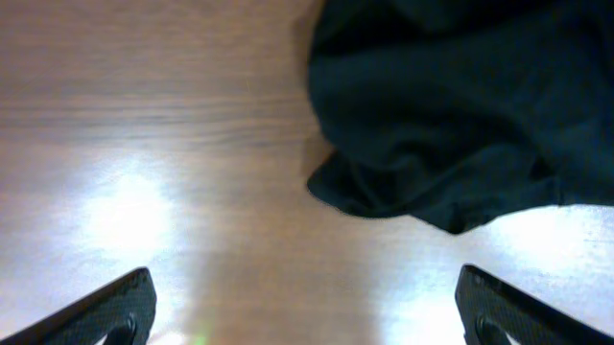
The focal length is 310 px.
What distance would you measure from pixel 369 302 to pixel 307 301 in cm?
5.6

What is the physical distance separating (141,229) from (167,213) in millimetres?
31

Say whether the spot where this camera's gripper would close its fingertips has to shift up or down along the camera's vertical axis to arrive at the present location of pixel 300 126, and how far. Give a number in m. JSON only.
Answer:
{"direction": "up", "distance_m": 0.064}

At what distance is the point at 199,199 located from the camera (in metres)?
0.235

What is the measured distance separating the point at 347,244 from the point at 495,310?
17.4cm

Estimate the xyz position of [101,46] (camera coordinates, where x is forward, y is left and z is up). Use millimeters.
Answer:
(184, 124, 76)

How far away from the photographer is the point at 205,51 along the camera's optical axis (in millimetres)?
182

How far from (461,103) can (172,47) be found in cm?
17.5

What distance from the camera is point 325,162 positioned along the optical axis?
212 millimetres

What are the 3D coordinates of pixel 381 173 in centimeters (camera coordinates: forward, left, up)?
(20.9, -4.9, 0.0)

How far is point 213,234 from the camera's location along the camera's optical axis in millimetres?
251

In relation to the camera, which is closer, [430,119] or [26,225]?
[430,119]

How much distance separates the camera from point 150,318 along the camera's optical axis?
3.64 inches

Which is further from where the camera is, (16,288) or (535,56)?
(16,288)

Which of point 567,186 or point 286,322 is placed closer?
point 567,186

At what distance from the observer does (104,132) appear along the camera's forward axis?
21.2 centimetres

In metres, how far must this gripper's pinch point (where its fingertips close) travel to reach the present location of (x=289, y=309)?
0.218

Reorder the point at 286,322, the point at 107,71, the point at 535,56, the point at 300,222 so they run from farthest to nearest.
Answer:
the point at 286,322 → the point at 300,222 → the point at 107,71 → the point at 535,56

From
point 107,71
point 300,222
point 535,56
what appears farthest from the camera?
point 300,222

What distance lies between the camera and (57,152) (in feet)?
0.728

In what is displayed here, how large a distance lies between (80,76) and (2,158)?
102 mm

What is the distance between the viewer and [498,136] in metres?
0.192

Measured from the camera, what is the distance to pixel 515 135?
0.191 meters

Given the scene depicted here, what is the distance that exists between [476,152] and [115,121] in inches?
9.31

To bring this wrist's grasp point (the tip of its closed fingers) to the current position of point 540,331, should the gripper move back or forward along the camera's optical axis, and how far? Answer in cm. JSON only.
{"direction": "back", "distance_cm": 3.3}

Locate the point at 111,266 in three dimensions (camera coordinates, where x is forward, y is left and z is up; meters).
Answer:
(0.278, 0.177, -0.084)

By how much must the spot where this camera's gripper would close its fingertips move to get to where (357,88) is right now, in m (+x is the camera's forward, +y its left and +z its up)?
(0.090, -0.030, 0.084)
